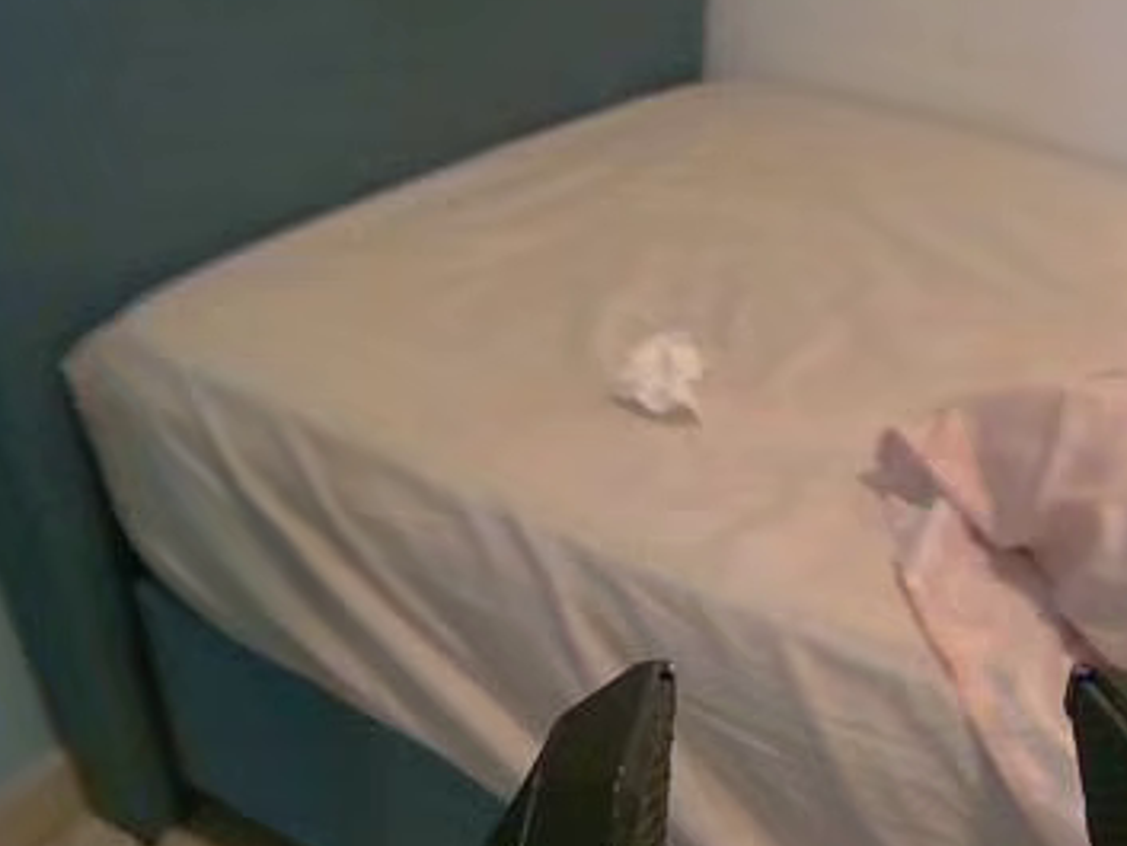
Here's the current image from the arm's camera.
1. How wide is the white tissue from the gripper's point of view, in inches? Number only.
2.0
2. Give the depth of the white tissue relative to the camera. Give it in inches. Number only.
31.5
